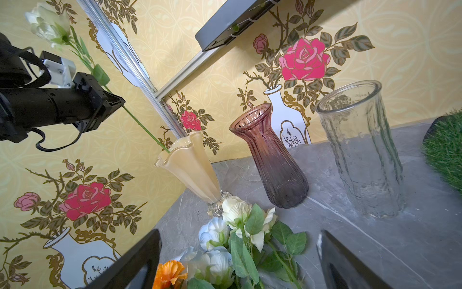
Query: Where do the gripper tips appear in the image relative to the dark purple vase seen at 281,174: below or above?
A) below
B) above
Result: A)
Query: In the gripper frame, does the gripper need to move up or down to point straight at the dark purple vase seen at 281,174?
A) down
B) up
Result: A)
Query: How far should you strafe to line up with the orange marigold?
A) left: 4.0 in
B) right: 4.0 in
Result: A)
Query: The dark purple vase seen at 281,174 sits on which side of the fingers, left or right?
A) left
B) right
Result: B)
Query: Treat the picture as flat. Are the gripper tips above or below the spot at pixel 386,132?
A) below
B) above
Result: A)
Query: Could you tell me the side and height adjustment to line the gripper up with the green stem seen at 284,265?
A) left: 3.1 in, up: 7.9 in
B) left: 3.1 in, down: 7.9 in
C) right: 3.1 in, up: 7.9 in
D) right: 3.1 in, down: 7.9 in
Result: D)
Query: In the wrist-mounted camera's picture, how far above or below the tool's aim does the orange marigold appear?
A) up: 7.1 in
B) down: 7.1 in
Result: B)
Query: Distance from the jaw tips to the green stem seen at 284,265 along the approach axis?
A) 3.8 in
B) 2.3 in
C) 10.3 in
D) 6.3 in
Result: A)
